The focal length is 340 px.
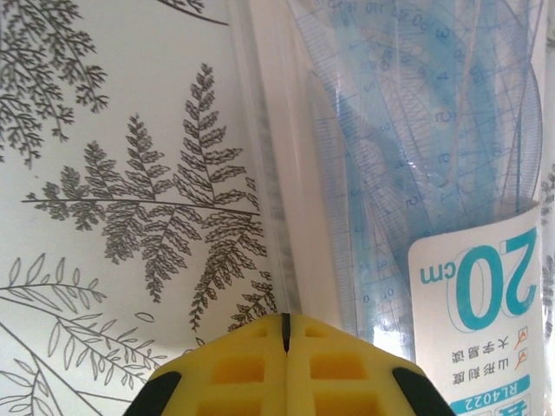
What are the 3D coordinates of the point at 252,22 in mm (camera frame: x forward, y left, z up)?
(81, 7, 45)

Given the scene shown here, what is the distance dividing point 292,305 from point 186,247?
34 millimetres

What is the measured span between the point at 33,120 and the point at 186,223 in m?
0.042

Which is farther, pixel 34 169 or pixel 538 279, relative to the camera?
pixel 538 279

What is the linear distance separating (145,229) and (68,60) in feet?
0.140

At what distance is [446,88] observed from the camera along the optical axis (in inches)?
3.58

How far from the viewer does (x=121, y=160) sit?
0.269ft

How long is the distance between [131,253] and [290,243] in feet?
0.137

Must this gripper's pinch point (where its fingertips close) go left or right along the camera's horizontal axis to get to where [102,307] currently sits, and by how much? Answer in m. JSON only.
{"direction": "left", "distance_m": 0.048}

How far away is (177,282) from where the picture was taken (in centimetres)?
8.9

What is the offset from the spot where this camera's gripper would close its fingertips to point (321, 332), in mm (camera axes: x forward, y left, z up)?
(-15, -8, 5)

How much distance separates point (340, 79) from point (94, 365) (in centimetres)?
10.0

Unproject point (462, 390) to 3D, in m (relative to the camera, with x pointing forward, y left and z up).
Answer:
(0.103, -0.056, -0.056)

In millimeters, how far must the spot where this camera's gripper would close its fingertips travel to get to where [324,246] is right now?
26

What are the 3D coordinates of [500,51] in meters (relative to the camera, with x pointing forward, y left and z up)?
(0.091, -0.060, 0.043)

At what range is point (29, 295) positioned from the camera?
3.32 inches

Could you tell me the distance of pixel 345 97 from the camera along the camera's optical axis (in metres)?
0.087

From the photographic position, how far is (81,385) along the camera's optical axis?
3.57 inches

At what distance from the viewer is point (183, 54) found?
0.080m

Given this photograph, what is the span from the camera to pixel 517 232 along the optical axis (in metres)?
0.100

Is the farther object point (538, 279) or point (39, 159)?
point (538, 279)

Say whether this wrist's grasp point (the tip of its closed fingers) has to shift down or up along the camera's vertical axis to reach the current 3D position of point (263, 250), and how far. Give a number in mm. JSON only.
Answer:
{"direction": "up", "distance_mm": 23}

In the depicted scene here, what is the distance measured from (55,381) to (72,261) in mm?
34

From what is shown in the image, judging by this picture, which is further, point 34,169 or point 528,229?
point 528,229

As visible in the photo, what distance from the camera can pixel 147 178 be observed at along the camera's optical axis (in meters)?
0.084
